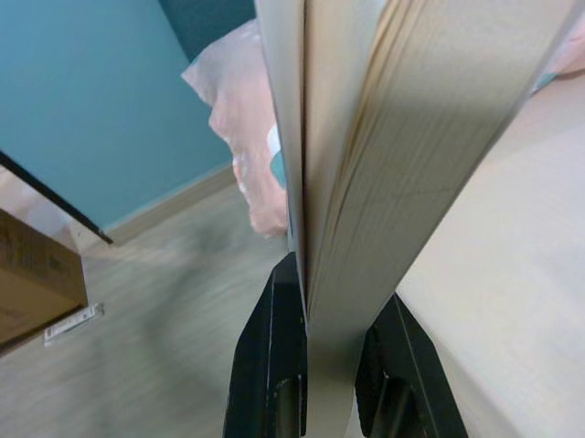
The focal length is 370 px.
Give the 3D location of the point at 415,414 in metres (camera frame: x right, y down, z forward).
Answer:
(0.020, 0.032, 0.061)

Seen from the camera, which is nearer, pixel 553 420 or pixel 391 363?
pixel 391 363

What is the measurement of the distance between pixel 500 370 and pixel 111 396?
832 millimetres

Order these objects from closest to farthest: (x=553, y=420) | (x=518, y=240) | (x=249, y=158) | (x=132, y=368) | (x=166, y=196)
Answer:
1. (x=553, y=420)
2. (x=518, y=240)
3. (x=249, y=158)
4. (x=132, y=368)
5. (x=166, y=196)

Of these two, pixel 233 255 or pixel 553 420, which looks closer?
pixel 553 420

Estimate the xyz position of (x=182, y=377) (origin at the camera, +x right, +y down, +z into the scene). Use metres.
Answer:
(-0.241, 0.348, 0.811)

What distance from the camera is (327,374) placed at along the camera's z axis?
0.254ft

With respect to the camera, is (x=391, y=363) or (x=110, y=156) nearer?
(x=391, y=363)

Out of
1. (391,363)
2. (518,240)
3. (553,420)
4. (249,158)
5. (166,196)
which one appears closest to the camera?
(391,363)

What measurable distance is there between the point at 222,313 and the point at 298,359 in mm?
839

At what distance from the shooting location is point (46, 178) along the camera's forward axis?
0.83 metres

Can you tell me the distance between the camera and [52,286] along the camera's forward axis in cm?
88.8

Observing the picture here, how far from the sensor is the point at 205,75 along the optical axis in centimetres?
54.1

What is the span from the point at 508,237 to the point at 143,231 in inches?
37.51

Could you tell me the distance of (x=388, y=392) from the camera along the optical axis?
0.213 feet

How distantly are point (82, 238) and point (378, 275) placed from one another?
1.20 m

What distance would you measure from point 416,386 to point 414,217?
29 mm

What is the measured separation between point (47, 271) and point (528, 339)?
3.247 ft

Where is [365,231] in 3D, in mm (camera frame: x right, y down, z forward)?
(11, 2, 56)

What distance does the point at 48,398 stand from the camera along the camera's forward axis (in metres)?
0.84

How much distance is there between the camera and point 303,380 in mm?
62

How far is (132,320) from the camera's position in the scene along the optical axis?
89.8 centimetres

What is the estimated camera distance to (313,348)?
7.1 centimetres
